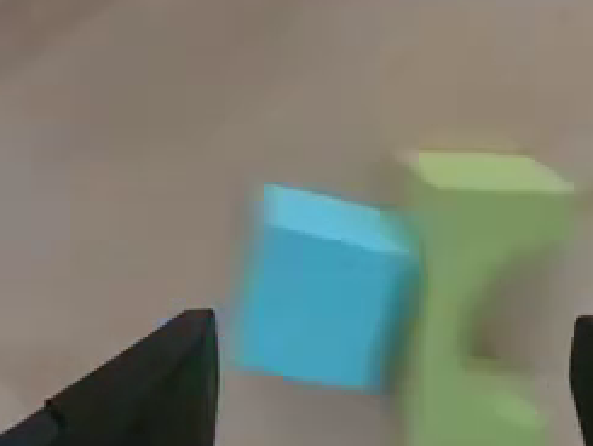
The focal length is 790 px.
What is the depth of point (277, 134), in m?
0.17
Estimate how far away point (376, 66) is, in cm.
17.0
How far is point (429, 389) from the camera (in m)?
0.16
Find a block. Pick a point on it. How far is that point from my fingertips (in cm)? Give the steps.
Where the fingertips would meet: at (419, 355), depth ≈ 11.0 cm
Block: at (332, 255), depth ≈ 15.1 cm
Ahead = object depth - fingertip depth = 15.1 - 11.0 = 4.1 cm
Right of the fingertips ≈ -1.3 cm
Down from the fingertips ≈ -1.2 cm
Straight-line distance = √(ahead² + right² + down²) = √(4.1² + (-1.3)² + (-1.2)²) = 4.5 cm
